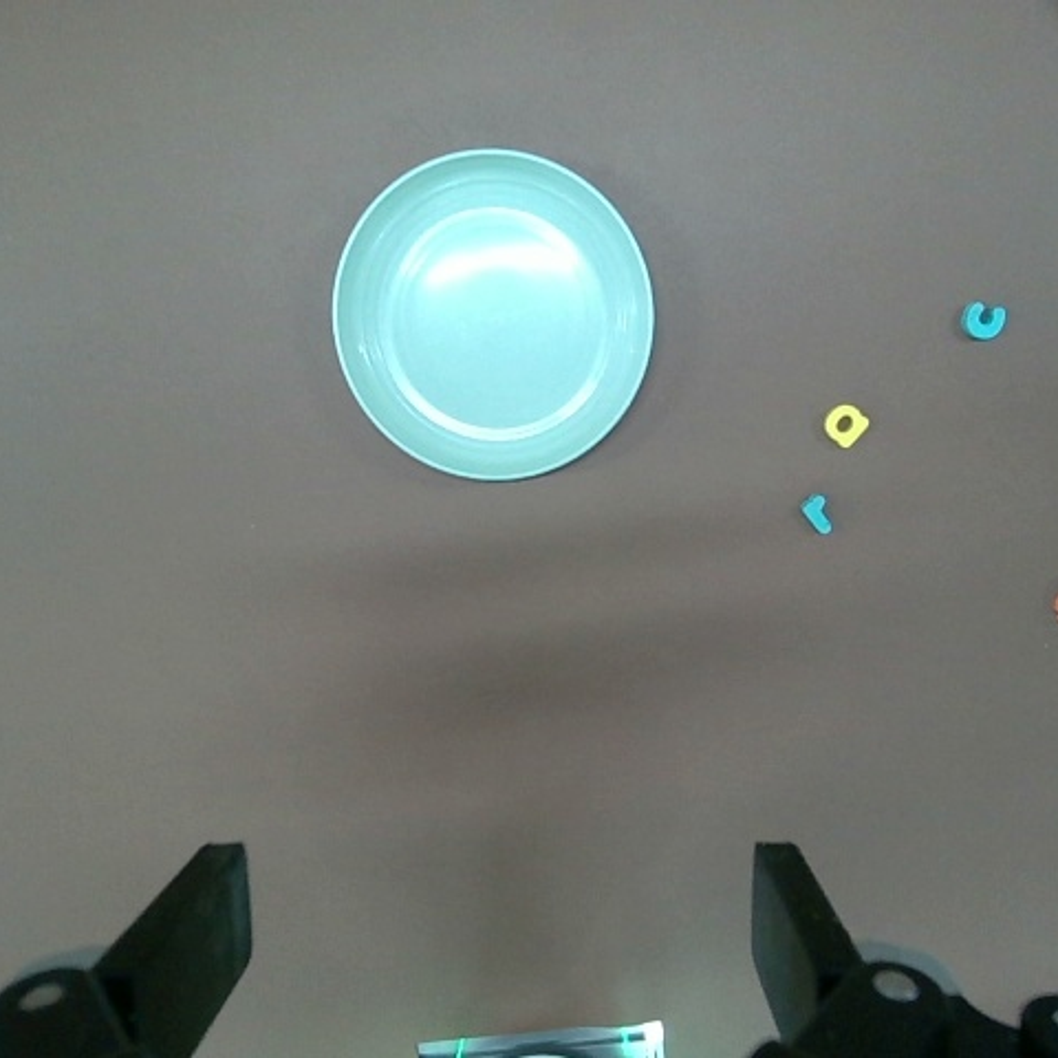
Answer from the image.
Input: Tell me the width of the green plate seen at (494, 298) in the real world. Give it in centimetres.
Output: About 19.5 cm.
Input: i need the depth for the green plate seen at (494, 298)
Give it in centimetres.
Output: About 53.7 cm.
